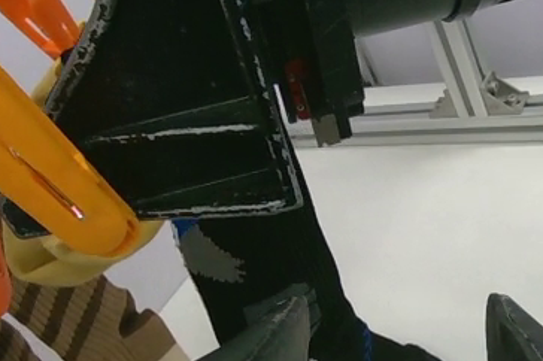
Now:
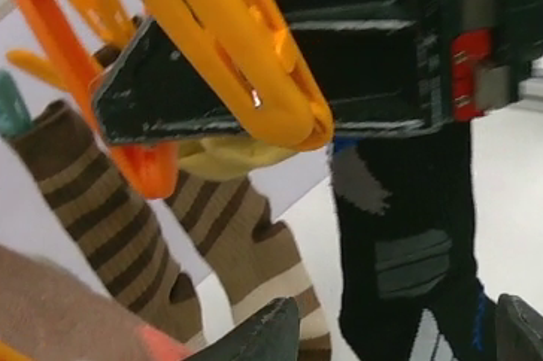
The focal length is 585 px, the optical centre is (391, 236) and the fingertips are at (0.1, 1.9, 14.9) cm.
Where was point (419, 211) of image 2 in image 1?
[276, 269]
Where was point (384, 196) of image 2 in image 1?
[237, 264]
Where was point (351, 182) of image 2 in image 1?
[203, 259]
